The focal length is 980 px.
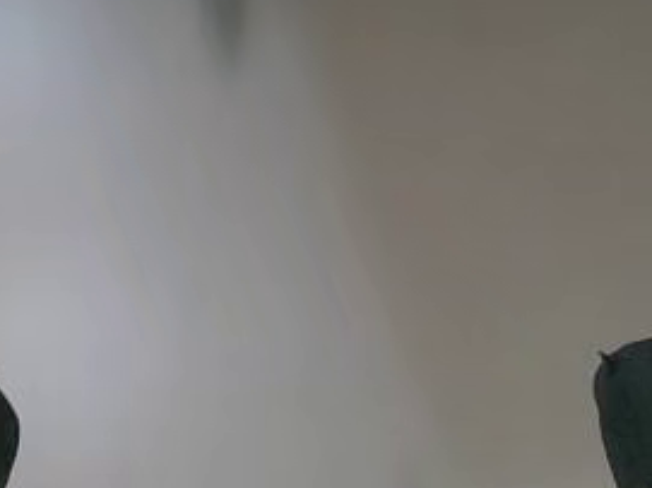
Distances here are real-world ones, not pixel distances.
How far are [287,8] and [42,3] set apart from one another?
222 millimetres

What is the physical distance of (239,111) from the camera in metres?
0.87

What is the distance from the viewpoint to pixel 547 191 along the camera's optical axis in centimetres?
87.4

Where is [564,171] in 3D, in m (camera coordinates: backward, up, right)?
(-0.877, 0.062, 0.205)

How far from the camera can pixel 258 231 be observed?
0.86 metres

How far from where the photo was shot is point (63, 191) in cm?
84.9

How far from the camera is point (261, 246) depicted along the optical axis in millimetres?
854

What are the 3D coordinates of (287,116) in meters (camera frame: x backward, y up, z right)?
(-0.876, 0.112, -0.036)

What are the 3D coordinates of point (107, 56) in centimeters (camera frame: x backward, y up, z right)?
(-87.1, 16.7, -19.7)

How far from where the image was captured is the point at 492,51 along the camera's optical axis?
89.3 cm

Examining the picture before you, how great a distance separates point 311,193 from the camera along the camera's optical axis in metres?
0.87

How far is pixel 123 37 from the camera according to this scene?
87.5 cm

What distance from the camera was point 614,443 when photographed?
9.6 cm
